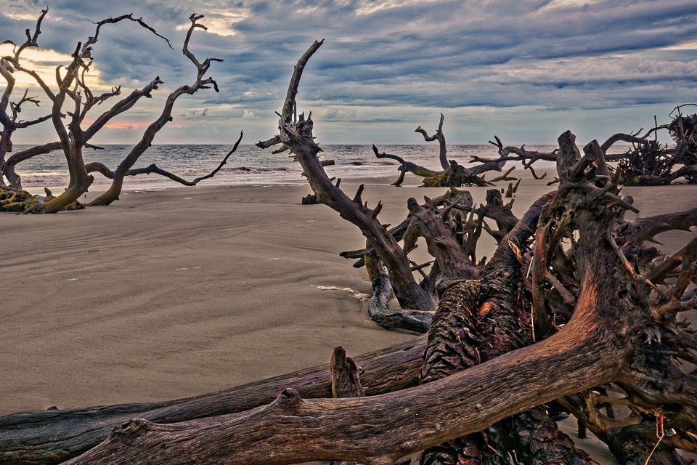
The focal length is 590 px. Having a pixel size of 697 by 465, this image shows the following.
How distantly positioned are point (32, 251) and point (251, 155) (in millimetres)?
47254

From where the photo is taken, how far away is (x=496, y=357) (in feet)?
6.83

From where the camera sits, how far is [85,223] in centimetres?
1065

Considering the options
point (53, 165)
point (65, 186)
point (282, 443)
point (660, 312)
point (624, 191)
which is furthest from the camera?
point (53, 165)

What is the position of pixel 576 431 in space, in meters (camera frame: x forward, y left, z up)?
(2.83, -1.07, -0.94)

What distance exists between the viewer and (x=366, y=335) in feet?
14.3

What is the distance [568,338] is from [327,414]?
0.93m

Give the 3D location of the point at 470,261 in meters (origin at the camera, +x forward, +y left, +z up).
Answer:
(4.39, -0.88, -0.21)

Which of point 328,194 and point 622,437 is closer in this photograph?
point 622,437

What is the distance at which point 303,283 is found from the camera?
5986 millimetres

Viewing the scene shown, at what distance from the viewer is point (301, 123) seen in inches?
193

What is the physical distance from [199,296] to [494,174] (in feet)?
66.2

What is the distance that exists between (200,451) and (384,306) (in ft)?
11.1

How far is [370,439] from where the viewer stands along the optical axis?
1.62 m

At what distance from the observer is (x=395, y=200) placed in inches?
564

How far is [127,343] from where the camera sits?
13.5ft

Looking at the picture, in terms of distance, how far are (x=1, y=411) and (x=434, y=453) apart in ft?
7.78

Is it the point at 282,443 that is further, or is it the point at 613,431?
the point at 613,431

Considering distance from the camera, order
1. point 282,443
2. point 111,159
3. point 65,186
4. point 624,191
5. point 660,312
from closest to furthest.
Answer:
point 282,443 < point 660,312 < point 624,191 < point 65,186 < point 111,159

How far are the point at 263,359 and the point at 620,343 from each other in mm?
2337

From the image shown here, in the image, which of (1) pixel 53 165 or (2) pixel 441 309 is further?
(1) pixel 53 165

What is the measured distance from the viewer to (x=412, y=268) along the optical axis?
493 centimetres

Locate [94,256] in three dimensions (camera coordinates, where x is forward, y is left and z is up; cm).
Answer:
(735, 326, -30)
